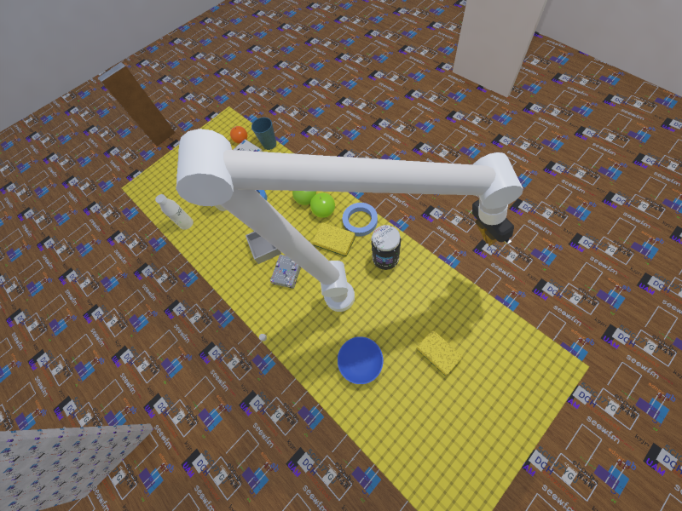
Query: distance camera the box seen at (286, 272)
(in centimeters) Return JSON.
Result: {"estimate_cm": 100.7}
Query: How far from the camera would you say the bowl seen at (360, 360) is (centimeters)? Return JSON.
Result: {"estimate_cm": 89.8}
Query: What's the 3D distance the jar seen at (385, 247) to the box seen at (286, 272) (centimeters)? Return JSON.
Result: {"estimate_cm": 31.8}
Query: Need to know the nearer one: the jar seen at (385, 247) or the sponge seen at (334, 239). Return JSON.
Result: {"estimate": "jar"}
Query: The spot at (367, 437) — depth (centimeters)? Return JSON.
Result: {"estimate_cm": 82.3}
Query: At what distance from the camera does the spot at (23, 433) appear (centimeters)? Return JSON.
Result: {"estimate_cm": 113.5}
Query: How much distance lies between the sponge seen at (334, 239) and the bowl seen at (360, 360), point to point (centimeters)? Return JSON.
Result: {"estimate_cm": 36.4}
